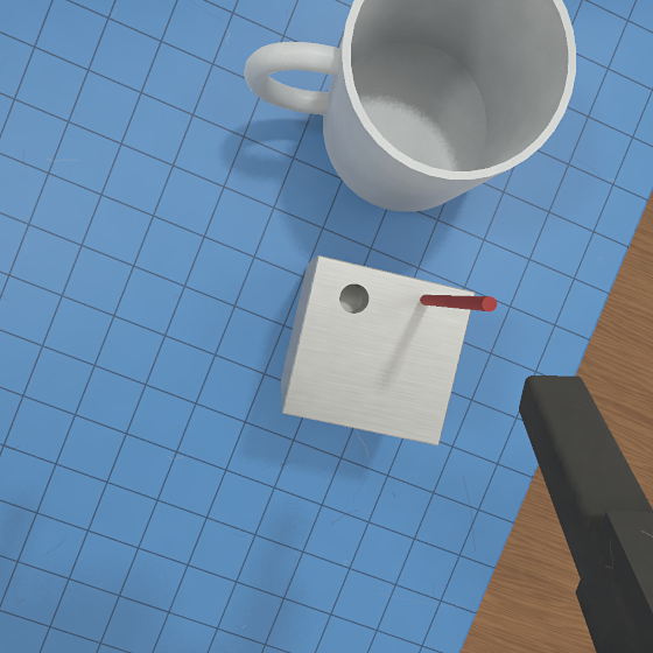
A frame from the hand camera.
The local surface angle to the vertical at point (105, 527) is 90 deg.
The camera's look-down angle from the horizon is 84 deg.
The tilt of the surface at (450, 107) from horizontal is 0 deg.
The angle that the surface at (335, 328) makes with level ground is 0 deg.
